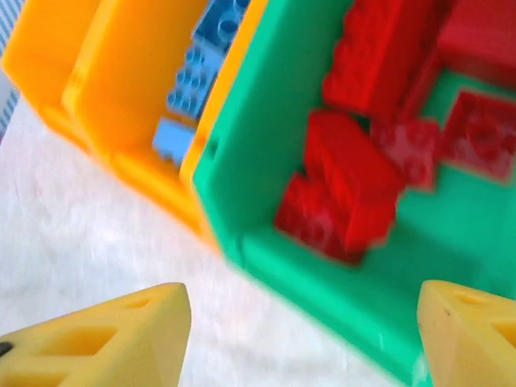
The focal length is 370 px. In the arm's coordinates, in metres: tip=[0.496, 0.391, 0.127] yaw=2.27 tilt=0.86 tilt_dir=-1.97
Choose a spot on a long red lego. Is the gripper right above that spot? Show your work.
Long red lego: at (378, 53)
Going straight down, the gripper lands at: (392, 285)
Error right in the picture ≈ 0.010 m (as if seen from straight overhead; perspective puts the point's pixel left of the landing spot)
Error up in the picture ≈ 0.097 m
Picture right, in the arm's axes = (cos(yaw), sin(yaw)) = (cos(2.27), sin(2.27)) = (-0.644, 0.765)
Picture up, in the arm's axes = (-sin(yaw), cos(yaw)) = (-0.765, -0.644)
Move = error right * picture right + error up * picture up = 0.010 * (-0.644, 0.765) + 0.097 * (-0.765, -0.644) = (-0.081, -0.055) m
New position = tip + move = (0.496, 0.391) + (-0.081, -0.055) = (0.415, 0.336) m
Distance to move = sqrt((-0.081)^2 + (-0.055)^2) = 0.098 m
Lined up (within 0.02 m)? 0.098 >= 0.02, so no
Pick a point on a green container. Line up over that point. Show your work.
Green container: at (472, 235)
Going straight down, the gripper lands at: (392, 285)
Error right in the picture ≈ 0.035 m
Error up in the picture ≈ 0.021 m
Picture right, in the arm's axes = (cos(yaw), sin(yaw)) = (cos(2.27), sin(2.27)) = (-0.644, 0.765)
Picture up, in the arm's axes = (-sin(yaw), cos(yaw)) = (-0.765, -0.644)
Move = error right * picture right + error up * picture up = 0.035 * (-0.644, 0.765) + 0.021 * (-0.765, -0.644) = (-0.039, 0.013) m
New position = tip + move = (0.496, 0.391) + (-0.039, 0.013) = (0.457, 0.404) m
Distance to move = sqrt((-0.039)^2 + 0.013^2) = 0.041 m
Lined up before the move (within 0.02 m)? 0.041 >= 0.02, so no
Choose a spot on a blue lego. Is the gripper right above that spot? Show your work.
Blue lego: at (173, 136)
Going straight down, the gripper lands at: (392, 285)
Error right in the picture ≈ -0.127 m
Error up in the picture ≈ 0.088 m
Picture right, in the arm's axes = (cos(yaw), sin(yaw)) = (cos(2.27), sin(2.27)) = (-0.644, 0.765)
Picture up, in the arm's axes = (-sin(yaw), cos(yaw)) = (-0.765, -0.644)
Move = error right * picture right + error up * picture up = -0.127 * (-0.644, 0.765) + 0.088 * (-0.765, -0.644) = (0.014, -0.154) m
New position = tip + move = (0.496, 0.391) + (0.014, -0.154) = (0.510, 0.237) m
Distance to move = sqrt(0.014^2 + (-0.154)^2) = 0.155 m
Lined up (within 0.02 m)? 0.155 >= 0.02, so no
